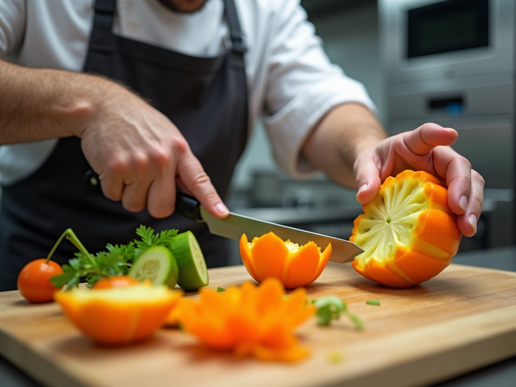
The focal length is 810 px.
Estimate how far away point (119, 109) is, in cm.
82.5
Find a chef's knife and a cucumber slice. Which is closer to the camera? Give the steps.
Chef's knife: at (260, 229), depth: about 84.1 cm
Cucumber slice: at (189, 262), depth: about 74.0 cm
Comparison: 74.0 < 84.1
Closer: cucumber slice
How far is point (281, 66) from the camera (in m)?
1.129
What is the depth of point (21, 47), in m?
0.987
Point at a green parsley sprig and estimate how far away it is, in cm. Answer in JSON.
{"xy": [108, 258], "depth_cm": 71.0}
